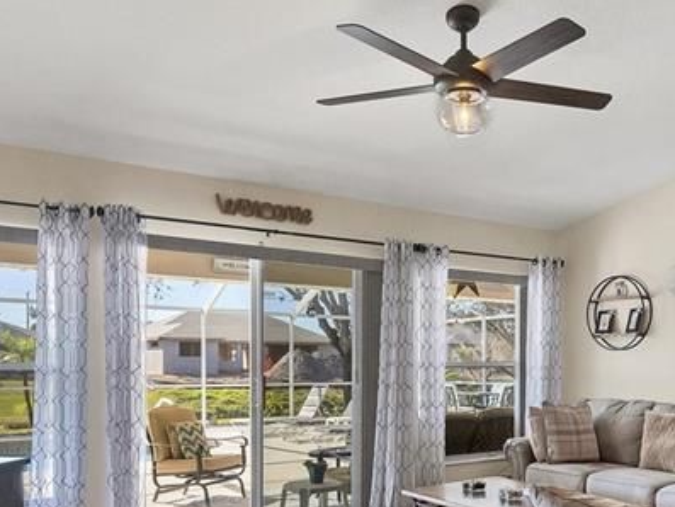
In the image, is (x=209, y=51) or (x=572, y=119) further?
(x=572, y=119)

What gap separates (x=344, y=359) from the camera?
5.71 metres

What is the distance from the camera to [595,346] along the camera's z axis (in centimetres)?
622

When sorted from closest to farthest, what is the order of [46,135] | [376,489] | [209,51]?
[209,51] < [46,135] < [376,489]

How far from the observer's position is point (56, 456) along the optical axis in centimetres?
435

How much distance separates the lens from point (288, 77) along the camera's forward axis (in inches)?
159

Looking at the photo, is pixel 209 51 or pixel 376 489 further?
pixel 376 489

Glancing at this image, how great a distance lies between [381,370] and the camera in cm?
553

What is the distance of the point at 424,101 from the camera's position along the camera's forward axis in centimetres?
434

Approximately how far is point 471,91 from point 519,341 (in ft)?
13.1

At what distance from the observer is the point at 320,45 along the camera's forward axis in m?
3.74

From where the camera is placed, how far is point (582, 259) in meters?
6.46

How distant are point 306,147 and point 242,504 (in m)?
3.41

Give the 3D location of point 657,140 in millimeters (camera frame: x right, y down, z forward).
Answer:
(2220, -779, 4981)

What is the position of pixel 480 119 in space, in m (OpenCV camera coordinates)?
(0.61, -0.54, 3.14)

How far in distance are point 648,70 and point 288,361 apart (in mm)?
3075

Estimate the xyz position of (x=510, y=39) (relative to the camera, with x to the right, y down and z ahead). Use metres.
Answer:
(0.87, -1.02, 3.71)

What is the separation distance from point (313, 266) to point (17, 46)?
2.39 m

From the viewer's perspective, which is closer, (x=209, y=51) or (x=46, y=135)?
(x=209, y=51)

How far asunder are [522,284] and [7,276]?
3.93 meters

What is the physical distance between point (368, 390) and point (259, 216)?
4.92ft

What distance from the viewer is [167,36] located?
3678mm

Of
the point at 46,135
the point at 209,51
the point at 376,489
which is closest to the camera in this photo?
the point at 209,51
